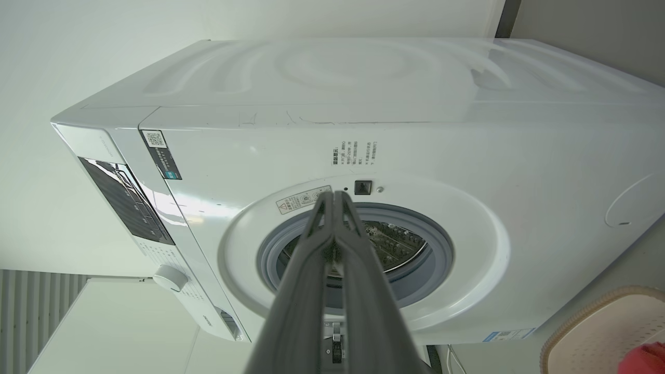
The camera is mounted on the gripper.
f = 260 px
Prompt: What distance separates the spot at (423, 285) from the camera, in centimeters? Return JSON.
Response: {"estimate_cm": 48.9}

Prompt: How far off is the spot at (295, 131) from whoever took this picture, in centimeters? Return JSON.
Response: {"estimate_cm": 25.9}

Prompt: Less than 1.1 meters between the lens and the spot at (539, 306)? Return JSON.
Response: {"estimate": true}

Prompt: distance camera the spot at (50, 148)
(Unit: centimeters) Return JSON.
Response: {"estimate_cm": 87.5}

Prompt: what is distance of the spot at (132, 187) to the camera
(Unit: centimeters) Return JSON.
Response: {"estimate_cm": 31.4}

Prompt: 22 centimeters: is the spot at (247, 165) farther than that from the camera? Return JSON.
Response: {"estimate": true}

